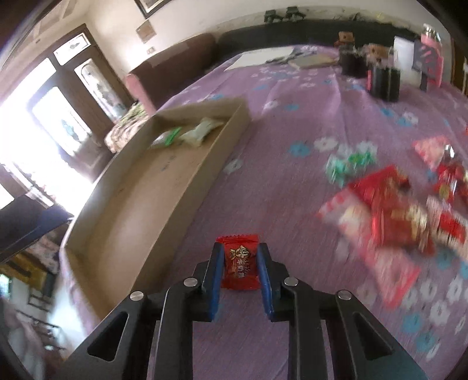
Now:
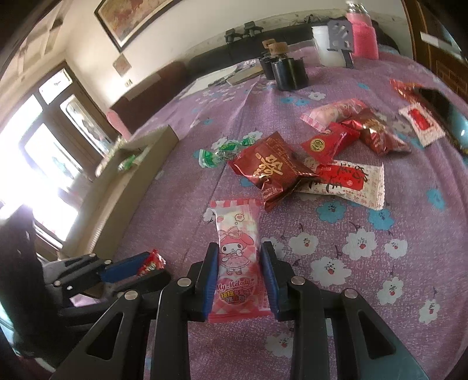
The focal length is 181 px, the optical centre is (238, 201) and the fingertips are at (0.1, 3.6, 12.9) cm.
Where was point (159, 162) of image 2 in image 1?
[230, 147]
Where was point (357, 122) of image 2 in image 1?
[458, 171]
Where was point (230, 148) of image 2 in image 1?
[359, 161]
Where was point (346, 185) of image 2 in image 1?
[458, 238]
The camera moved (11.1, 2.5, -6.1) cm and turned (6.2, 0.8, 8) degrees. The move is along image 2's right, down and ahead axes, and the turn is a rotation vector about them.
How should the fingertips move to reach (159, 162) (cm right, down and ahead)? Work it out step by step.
Same point in image 1: (230, 147)
Lens distortion: too large to triangulate
Depth: about 26.7 cm
Right of the camera: about -12.8 cm
Down from the camera: about -6.2 cm
From the fingertips = (right, down, depth) - fingertips = (-12.8, -6.2, 26.7) - (0.1, 3.6, 12.9) = (-12.9, -9.8, 13.8) cm
If I closed now, would that point be between the fingertips? no
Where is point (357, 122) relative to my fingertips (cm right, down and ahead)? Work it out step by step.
Same point in image 1: (458, 171)
Lens distortion: too large to triangulate
Depth: about 14.5 cm
Right of the camera: about 12.5 cm
Down from the camera: about -8.2 cm
From the fingertips = (right, down, depth) - fingertips = (12.5, -8.2, 14.5) - (0.1, 3.6, 12.9) = (12.4, -11.8, 1.6) cm
If I closed now, would that point be between the fingertips? no
